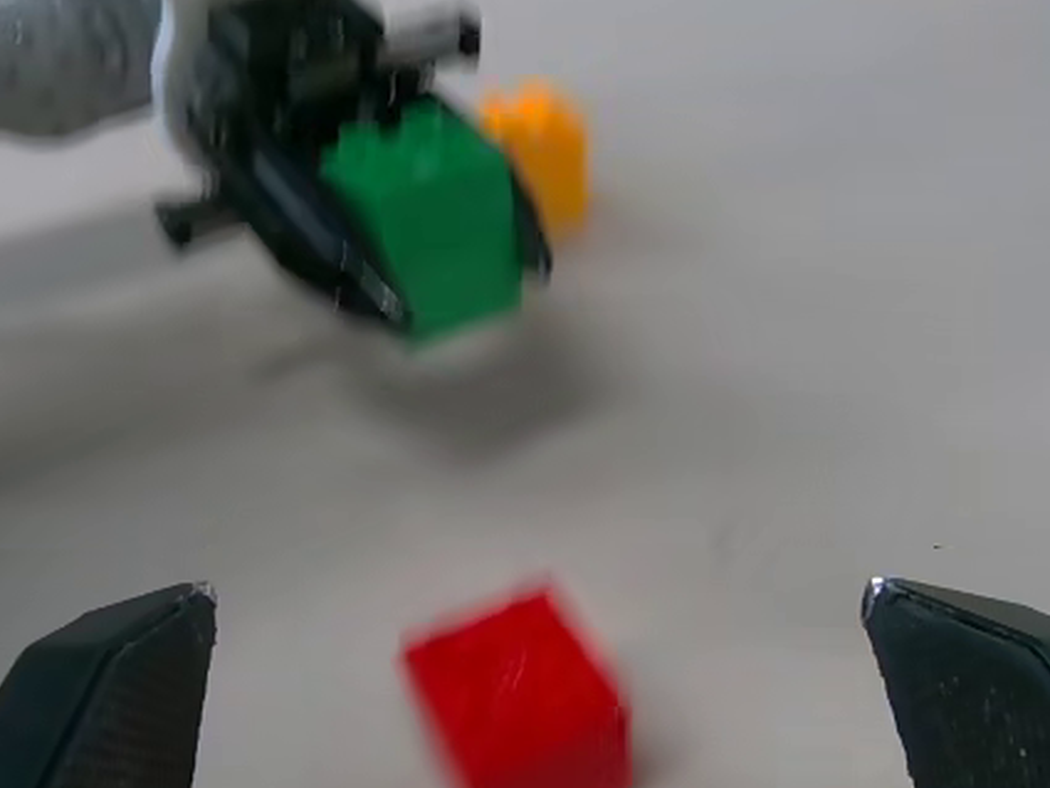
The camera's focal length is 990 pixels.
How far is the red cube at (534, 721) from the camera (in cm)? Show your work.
Physical size ≈ 2.9 cm
Opposite edges: (446, 759), (614, 688)
Size in pixels = √((614 - 446)² + (759 - 688)²) = 182 px
Distance from the camera = focal length × physical size / size in pixels = 990 × 2.9 / 182 = 15.8 cm
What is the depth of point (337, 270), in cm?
21.2
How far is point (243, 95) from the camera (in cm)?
23.4
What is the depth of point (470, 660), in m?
0.167
